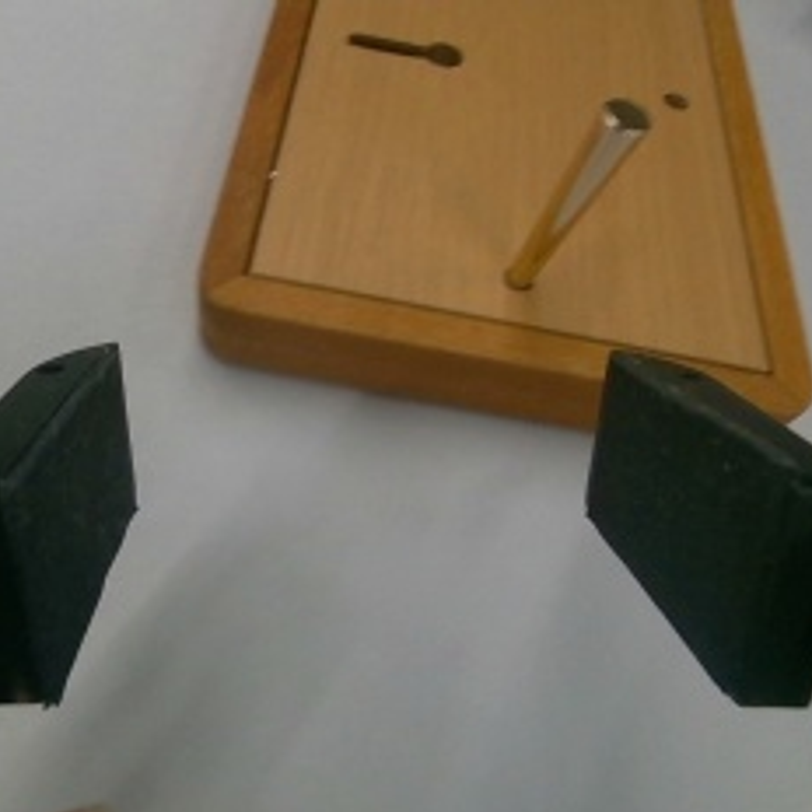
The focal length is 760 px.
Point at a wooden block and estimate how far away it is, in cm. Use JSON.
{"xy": [400, 152], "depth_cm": 16.3}
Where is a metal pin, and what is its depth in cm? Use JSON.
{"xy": [624, 127], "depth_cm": 11.4}
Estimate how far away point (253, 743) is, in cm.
12.3
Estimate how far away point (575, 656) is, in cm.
13.5
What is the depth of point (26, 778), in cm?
11.7
